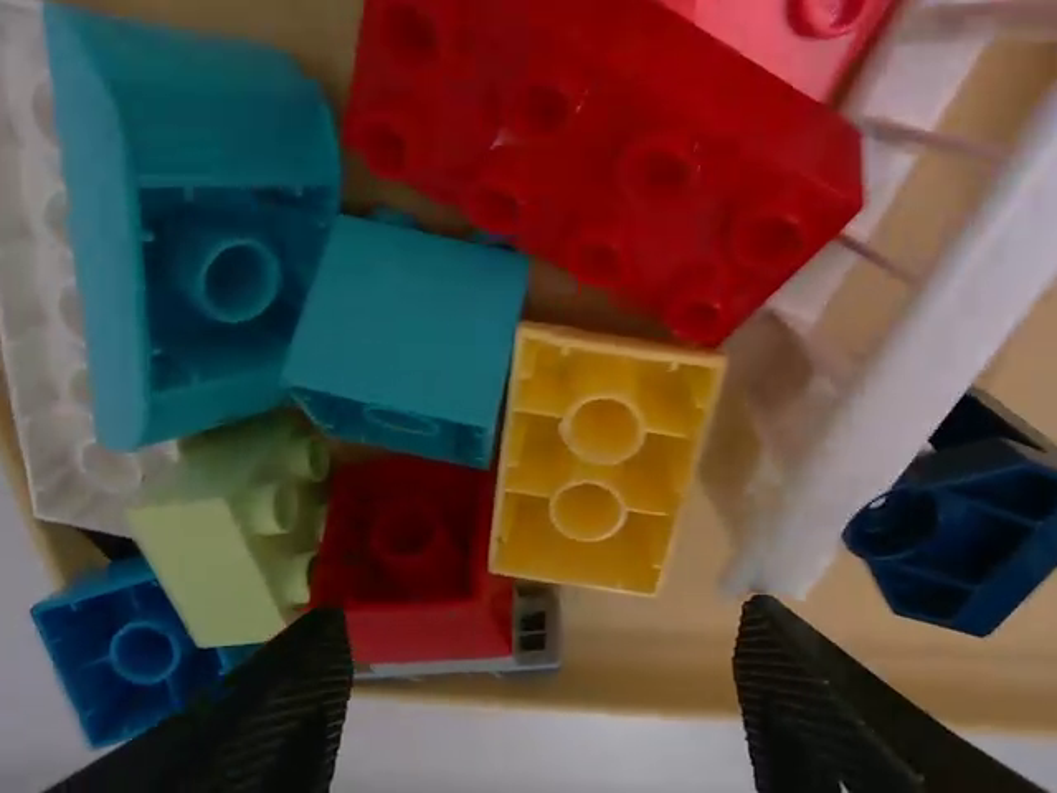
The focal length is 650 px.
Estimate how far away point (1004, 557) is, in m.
0.094
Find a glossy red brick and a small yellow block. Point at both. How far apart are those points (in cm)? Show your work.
Glossy red brick: at (402, 562), depth ≈ 11.6 cm
Small yellow block: at (606, 412), depth ≈ 10.5 cm
Gap in the image plane ≈ 4.5 cm
Depth gap = 11.6 − 10.5 = 1.1 cm
Total distance = √(gap in the image plane² + depth gap²) = √(4.5² + 1.1²) = 4.6 cm
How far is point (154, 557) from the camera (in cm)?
11.1
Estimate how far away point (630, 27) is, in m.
0.079
